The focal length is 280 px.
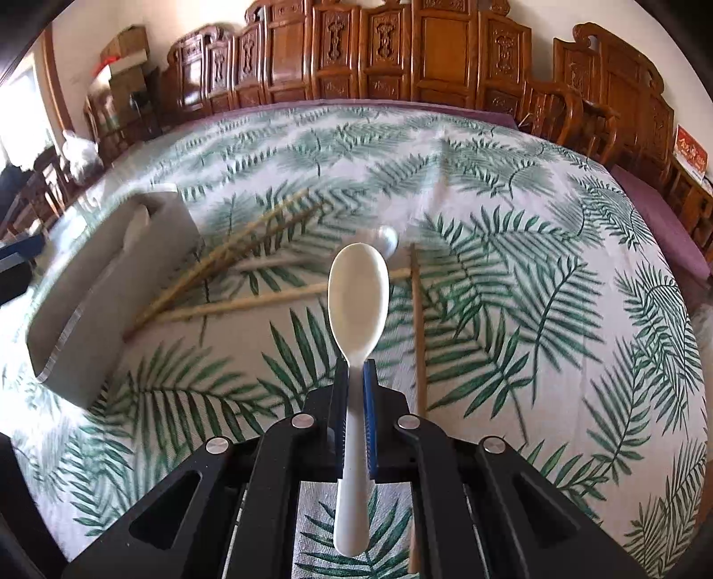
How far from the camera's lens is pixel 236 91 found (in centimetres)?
103.2

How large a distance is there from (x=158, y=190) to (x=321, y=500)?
0.288m

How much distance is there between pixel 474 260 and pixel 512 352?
2.95 inches

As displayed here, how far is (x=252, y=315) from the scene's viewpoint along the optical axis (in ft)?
0.561

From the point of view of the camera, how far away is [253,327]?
0.542ft

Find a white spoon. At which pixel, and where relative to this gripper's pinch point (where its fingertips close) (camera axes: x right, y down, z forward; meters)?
[358,294], offset (0.001, -0.040, 0.011)

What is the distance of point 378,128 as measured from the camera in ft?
1.190

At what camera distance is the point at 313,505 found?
0.337 ft

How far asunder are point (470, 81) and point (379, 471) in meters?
1.201

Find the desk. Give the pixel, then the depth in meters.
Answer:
[513, 187], 0.250 meters

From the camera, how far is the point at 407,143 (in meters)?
0.321

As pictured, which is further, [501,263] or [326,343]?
[501,263]

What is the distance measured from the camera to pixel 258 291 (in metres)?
0.182

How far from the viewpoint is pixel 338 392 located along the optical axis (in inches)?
3.74

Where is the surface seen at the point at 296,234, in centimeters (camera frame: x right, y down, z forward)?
(-4.8, -5.4, 21.6)

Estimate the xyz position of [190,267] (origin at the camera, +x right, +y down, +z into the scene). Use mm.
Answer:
(-141, -29, 206)

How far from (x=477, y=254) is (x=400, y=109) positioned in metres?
0.414

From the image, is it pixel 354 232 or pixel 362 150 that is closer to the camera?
pixel 354 232

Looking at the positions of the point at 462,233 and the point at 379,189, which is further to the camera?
the point at 379,189
